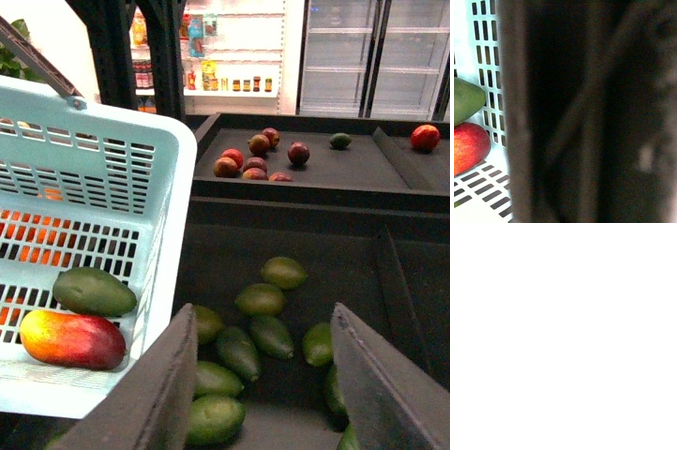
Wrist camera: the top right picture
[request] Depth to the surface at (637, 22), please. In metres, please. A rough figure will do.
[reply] About 0.07 metres from the camera.
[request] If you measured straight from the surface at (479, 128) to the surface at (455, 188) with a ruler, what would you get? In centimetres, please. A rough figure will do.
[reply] The distance is about 8 centimetres.
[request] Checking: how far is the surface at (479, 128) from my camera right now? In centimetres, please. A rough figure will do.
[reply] 32 centimetres.
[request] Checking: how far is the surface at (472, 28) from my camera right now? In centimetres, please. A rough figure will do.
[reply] Maybe 31 centimetres.
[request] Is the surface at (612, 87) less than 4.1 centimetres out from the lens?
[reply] no
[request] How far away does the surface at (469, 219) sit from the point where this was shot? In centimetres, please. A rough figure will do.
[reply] About 24 centimetres from the camera.
